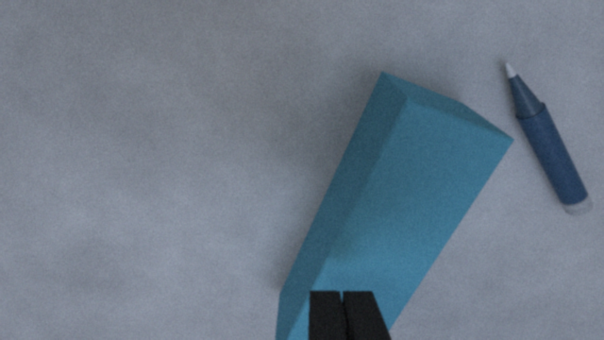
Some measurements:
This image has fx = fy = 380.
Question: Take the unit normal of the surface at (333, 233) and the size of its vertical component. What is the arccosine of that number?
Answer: 89°

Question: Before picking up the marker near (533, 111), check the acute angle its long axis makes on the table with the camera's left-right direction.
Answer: 54°

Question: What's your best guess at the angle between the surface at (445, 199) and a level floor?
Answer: 0°

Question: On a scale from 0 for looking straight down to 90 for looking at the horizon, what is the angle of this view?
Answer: 25°

